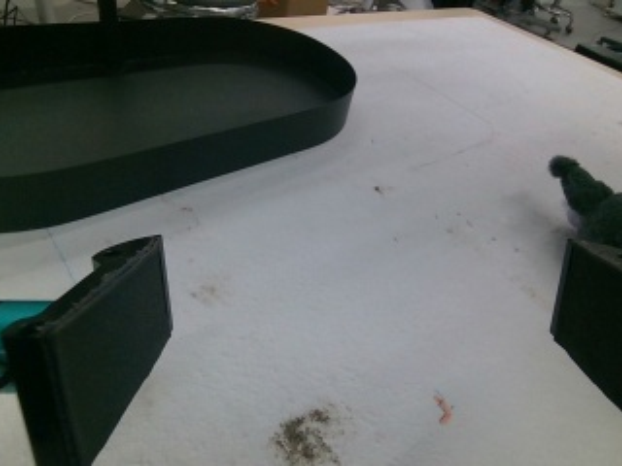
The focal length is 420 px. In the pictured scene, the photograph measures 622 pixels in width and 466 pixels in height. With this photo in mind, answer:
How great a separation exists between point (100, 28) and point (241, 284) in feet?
0.740

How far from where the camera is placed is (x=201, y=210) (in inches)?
8.50

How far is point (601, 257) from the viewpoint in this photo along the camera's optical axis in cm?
8.1

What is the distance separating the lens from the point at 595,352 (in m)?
0.082

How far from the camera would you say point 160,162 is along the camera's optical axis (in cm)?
20.7

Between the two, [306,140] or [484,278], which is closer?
[484,278]

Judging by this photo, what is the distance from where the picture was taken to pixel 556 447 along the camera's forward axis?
156 millimetres

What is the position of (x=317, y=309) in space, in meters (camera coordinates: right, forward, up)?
(0.003, 0.183, -0.033)

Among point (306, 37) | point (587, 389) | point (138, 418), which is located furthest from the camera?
point (306, 37)

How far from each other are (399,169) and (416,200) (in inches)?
1.31

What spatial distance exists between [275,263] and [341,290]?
3.3 centimetres

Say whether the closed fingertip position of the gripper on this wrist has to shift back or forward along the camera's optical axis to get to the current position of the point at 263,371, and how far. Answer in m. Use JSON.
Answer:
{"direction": "forward", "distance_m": 0.044}

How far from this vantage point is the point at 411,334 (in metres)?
0.182

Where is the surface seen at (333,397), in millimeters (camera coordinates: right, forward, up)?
(8, 154, -60)

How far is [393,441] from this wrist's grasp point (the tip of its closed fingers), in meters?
0.076

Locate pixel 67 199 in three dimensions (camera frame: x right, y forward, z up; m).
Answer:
(-0.108, 0.187, 0.015)

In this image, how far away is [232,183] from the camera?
237 mm

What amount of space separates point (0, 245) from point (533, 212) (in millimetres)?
294

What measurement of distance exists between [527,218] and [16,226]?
11.10 inches

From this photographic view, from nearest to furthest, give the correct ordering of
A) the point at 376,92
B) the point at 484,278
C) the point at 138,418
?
the point at 138,418, the point at 484,278, the point at 376,92

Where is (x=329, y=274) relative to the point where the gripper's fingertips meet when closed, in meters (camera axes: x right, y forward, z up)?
(-0.004, 0.087, -0.013)

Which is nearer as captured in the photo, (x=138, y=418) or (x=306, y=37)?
(x=138, y=418)

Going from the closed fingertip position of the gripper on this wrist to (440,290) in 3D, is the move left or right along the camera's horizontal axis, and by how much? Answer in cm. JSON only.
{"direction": "right", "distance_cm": 5.1}

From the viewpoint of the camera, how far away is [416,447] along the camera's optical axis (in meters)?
0.146

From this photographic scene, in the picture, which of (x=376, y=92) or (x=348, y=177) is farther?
(x=376, y=92)

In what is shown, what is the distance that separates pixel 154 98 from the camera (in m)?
0.289

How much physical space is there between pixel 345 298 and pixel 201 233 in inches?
2.96
